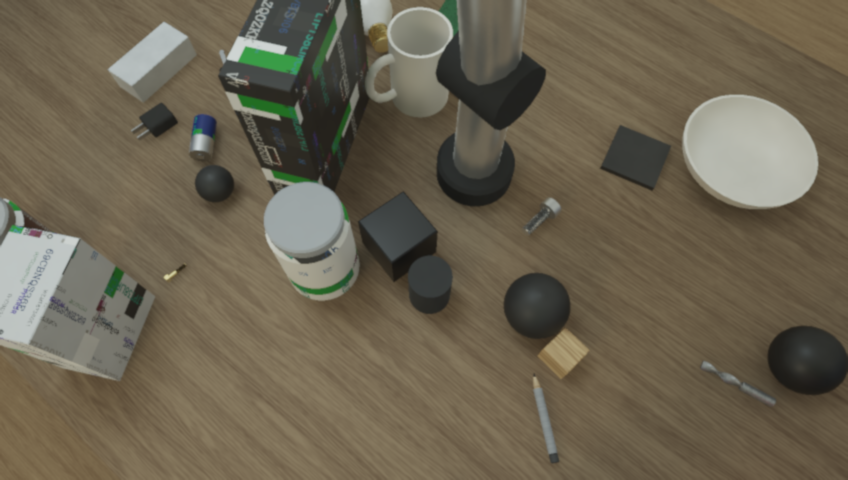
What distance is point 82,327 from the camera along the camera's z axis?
518 millimetres

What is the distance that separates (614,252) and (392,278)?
0.249m

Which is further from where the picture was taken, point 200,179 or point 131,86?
point 131,86

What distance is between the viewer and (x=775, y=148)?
0.699m

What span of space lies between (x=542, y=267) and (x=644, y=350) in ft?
0.442

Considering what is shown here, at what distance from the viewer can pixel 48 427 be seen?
3.994ft

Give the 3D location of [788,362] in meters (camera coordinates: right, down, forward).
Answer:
(0.345, 0.116, 0.559)

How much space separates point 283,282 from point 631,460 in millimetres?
396

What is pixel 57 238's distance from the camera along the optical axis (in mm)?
491

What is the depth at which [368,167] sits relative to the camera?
0.698 meters

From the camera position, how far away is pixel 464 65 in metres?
0.498

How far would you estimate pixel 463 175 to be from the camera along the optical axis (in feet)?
2.148

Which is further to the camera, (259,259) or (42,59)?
(42,59)

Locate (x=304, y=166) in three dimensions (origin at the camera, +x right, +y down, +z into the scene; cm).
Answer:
(-12.0, -7.4, 59.0)

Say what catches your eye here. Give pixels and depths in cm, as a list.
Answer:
- cube (563, 353): 57.8 cm
- mug (412, 70): 65.0 cm

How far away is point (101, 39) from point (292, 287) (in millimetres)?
443

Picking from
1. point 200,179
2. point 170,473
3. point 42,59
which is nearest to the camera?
point 170,473

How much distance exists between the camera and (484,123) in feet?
1.830
